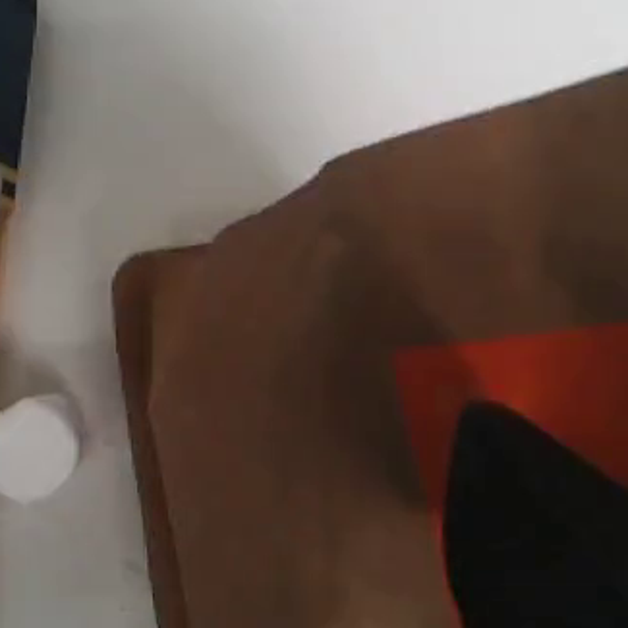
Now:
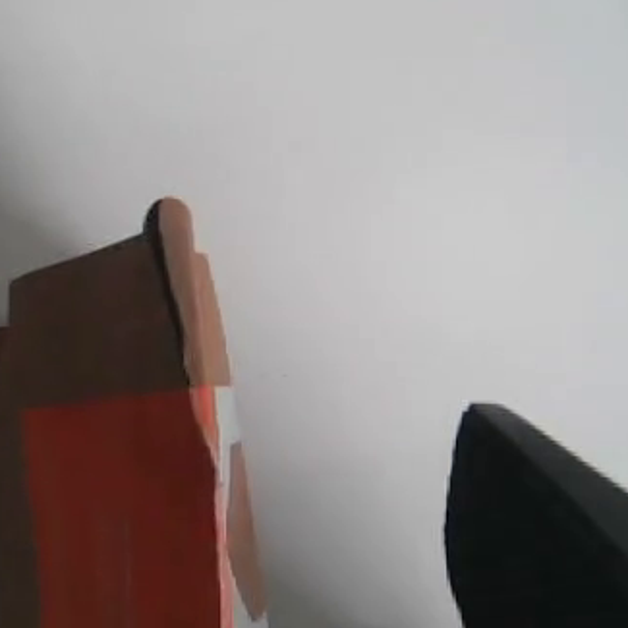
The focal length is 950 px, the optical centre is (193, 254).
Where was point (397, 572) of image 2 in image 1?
out of view
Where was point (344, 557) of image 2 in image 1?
hidden
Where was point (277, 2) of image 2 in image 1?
out of view
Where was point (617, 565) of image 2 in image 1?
on the gripper
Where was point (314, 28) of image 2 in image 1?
out of view
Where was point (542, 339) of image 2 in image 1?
out of view
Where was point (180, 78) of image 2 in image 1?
out of view
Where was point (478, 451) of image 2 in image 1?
on the gripper
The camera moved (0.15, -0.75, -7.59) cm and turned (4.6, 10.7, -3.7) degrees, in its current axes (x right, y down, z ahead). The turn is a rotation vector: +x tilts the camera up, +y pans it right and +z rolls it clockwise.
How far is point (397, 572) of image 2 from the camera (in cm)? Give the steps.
Same point in image 1: out of view, so can't triangulate
Depth by eye ≈ 31.7 cm
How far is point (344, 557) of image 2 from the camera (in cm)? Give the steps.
Same point in image 1: hidden, so can't triangulate
Depth by eye ≈ 31.4 cm
